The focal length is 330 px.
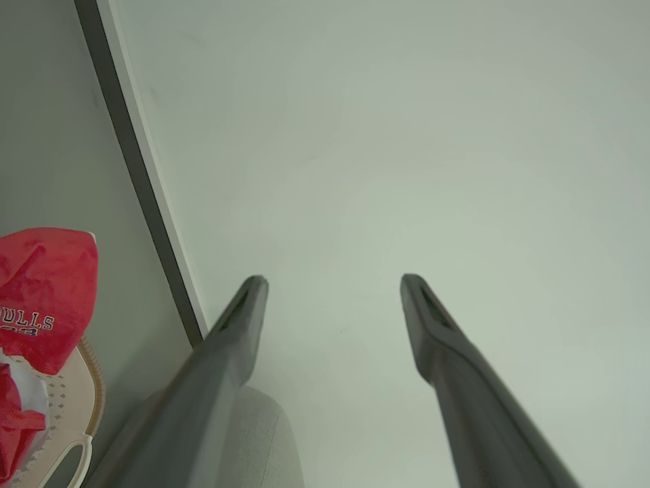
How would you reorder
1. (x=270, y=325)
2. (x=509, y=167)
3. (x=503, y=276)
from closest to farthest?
(x=509, y=167)
(x=503, y=276)
(x=270, y=325)

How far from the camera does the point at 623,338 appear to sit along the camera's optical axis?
0.739 meters

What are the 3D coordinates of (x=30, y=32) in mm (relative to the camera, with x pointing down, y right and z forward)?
(-311, -433, 471)

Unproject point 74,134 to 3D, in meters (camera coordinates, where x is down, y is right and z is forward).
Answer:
(-0.186, -0.425, 0.553)

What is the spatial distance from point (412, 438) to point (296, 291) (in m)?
0.667

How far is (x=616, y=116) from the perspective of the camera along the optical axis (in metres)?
0.532

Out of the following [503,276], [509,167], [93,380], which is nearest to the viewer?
[93,380]

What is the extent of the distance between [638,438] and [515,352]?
564mm

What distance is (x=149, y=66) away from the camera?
0.585 m

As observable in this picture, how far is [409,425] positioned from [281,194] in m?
0.817

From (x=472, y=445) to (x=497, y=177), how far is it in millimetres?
644

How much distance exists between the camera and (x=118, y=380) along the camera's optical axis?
2.125ft

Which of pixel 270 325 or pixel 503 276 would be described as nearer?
pixel 503 276

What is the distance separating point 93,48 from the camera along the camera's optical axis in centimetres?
57.2

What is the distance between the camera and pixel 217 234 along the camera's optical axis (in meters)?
0.739

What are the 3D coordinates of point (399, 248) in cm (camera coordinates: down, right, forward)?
(1.0, 16.0, 70.5)

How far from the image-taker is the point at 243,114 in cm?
60.9

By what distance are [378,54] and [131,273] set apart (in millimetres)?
637

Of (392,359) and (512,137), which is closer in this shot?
(512,137)

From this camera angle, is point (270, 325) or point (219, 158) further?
point (270, 325)

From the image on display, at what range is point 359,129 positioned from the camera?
599 mm

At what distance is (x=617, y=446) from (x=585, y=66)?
3.639ft

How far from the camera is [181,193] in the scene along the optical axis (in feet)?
2.293
